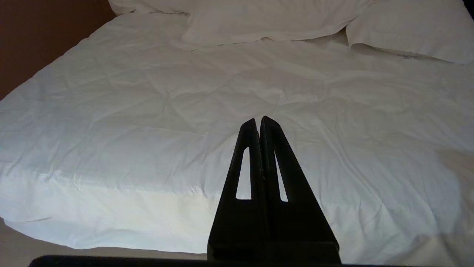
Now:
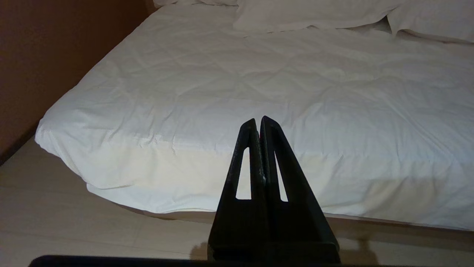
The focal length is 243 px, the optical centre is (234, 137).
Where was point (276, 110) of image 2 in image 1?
[193, 142]
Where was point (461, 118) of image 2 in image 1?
[399, 152]
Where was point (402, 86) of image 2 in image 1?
[345, 111]
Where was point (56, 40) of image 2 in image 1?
[15, 48]
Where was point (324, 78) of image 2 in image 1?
[260, 101]
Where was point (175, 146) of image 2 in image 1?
[77, 183]
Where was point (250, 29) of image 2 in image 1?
[199, 41]
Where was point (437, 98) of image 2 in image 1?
[379, 125]
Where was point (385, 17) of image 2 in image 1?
[344, 28]
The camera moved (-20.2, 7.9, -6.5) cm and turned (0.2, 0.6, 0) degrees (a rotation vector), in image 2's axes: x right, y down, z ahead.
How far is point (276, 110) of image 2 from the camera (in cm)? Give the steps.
In image 1: (193, 142)
Lens distortion: small
With the camera's turn undone = (193, 142) rotated by (-0.2, -0.6, 0) degrees = (190, 143)
Parallax in x = 190 - 276 = -86 px
Pixels from centre = 190 - 234 = -44 px
Depth = (focal length * move right - pixels from centre * move ahead) / parallax = (243 * (-20.2) - (-44) * (-6.5)) / (-86) = (-4908.6 - 286) / (-86) = -5194.6 / (-86) = 60.4 cm
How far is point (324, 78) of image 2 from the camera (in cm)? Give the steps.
In image 1: (260, 101)
Lens distortion: small
With the camera's turn undone = (260, 101) rotated by (-0.2, -0.6, 0) degrees = (257, 102)
Parallax in x = 257 - 324 = -67 px
Pixels from centre = 257 - 234 = 23 px
Depth = (focal length * move right - pixels from centre * move ahead) / parallax = (243 * (-20.2) - 23 * (-6.5)) / (-67) = (-4908.6 - (-149.5)) / (-67) = -4759.1 / (-67) = 71.0 cm
